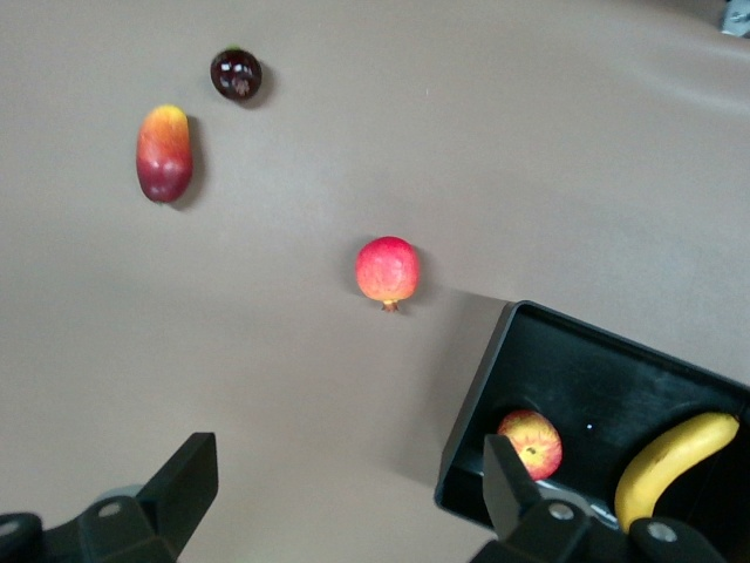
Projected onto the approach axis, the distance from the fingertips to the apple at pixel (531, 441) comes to 32.3 cm.
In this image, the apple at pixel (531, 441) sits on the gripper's right.
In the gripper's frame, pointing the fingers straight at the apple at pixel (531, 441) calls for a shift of 17.8 cm to the right and 13.7 cm down.
